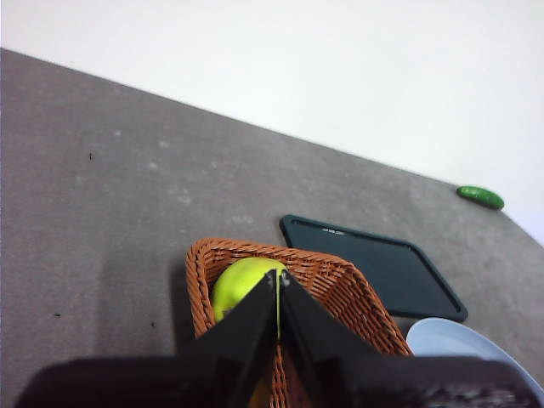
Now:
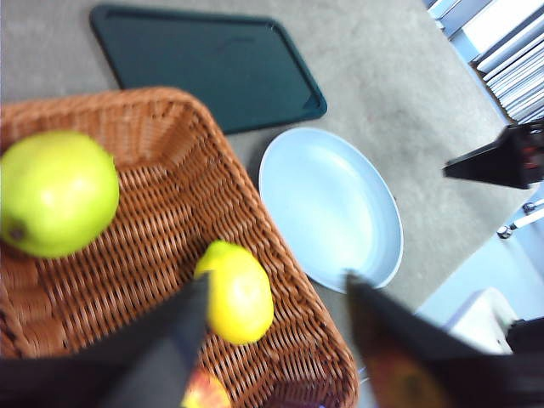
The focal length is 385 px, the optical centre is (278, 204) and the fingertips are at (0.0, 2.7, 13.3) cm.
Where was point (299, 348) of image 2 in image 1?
out of view
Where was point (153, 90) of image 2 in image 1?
[324, 255]
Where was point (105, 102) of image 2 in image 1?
[292, 254]
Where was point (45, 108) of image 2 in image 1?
[258, 247]
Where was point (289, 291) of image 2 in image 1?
out of view
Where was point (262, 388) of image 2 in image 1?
out of view
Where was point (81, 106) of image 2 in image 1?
[278, 252]
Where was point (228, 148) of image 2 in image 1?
[380, 304]
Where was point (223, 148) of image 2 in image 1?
[376, 302]
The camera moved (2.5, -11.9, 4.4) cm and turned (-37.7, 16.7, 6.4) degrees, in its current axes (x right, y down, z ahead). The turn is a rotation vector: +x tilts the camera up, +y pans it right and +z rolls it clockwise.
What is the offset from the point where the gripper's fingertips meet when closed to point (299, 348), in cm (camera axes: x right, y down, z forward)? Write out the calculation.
In image 1: out of view, so can't triangulate
Depth by eye: about 31.5 cm
Right of the camera = (x - centre x) * depth / focal length = (299 - 278) * 31.5 / 385 = 1.7 cm
Down from the camera = (y - centre y) * depth / focal length = (348 - 204) * 31.5 / 385 = 11.8 cm
Offset = (right, down, depth) - fingertips = (1.7, 11.8, 31.5) - (0.0, 2.7, 13.3) = (1.7, 9.1, 18.2) cm
Between the fingers? no
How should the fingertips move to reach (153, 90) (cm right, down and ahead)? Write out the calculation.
In image 1: (324, 255)
Lens distortion: small
Corrected for the turn = (324, 255) rotated by (37.7, -16.7, -6.4) degrees = (195, -22)
Parallax in y = -22 - 90 = -112 px
Pixels from centre = -22 - 204 = -226 px
Depth = (focal length * move down - pixels from centre * move ahead) / parallax = (385 * (-11.9) - (-226) * 4.4) / (-112) = (-4581.5 - (-994.4)) / (-112) = -3587.1 / (-112) = 32.0 cm
Right of the camera = (x - centre x) * depth / focal length = (153 - 278) * 32.0 / 385 = -10.4 cm
Down from the camera = (y - centre y) * depth / focal length = (90 - 204) * 32.0 / 385 = -9.5 cm
Offset = (right, down, depth) - fingertips = (-10.4, -9.5, 32.0) - (0.0, 2.7, 13.3) = (-10.4, -12.2, 18.7) cm
Between the fingers? no
